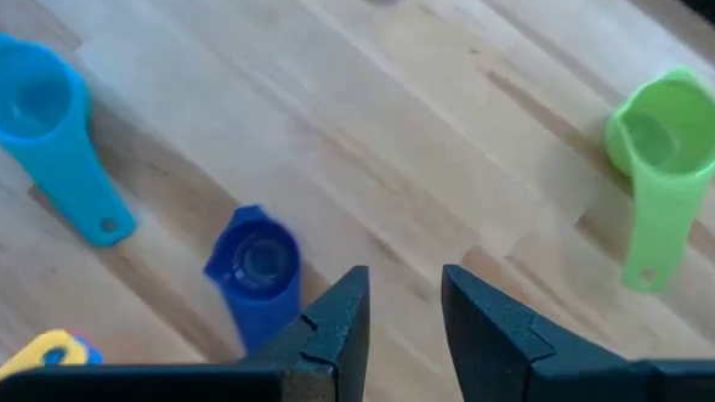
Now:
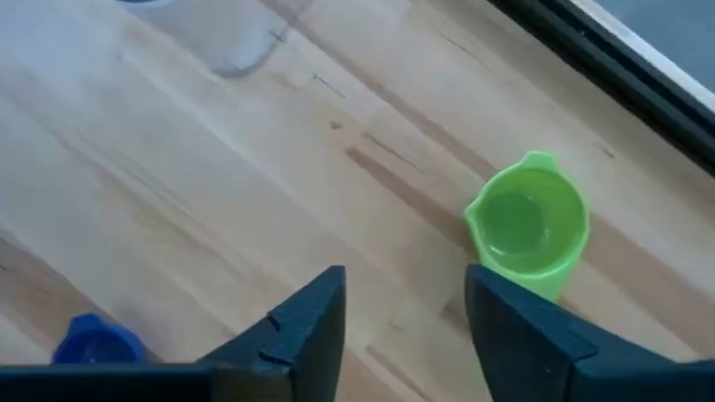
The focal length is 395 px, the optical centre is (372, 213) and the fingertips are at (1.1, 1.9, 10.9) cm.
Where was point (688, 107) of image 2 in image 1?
out of view
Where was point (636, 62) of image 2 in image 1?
out of view
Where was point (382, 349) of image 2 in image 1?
[521, 257]
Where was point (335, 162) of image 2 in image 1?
[477, 84]
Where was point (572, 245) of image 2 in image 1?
[712, 153]
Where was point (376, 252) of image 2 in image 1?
[516, 166]
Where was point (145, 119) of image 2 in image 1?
[300, 39]
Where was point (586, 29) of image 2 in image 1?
out of view
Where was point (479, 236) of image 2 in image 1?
[628, 141]
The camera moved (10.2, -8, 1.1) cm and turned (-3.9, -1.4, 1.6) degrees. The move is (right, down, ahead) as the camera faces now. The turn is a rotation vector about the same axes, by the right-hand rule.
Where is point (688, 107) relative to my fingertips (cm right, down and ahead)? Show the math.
In image 1: out of view, so can't triangulate
Depth ≈ 24.5 cm
Right of the camera ≈ 19.9 cm
Down from the camera ≈ -6.7 cm
From the fingertips = (right, down, depth) - fingertips = (19.9, -6.7, 24.5) - (1.1, 1.9, 10.9) = (18.8, -8.6, 13.6) cm
Between the fingers? no
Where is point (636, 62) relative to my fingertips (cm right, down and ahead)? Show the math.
In image 1: out of view, so can't triangulate
Depth ≈ 24.6 cm
Right of the camera ≈ 16.7 cm
Down from the camera ≈ -9.5 cm
From the fingertips = (right, down, depth) - fingertips = (16.7, -9.5, 24.6) - (1.1, 1.9, 10.9) = (15.6, -11.4, 13.7) cm
Between the fingers? no
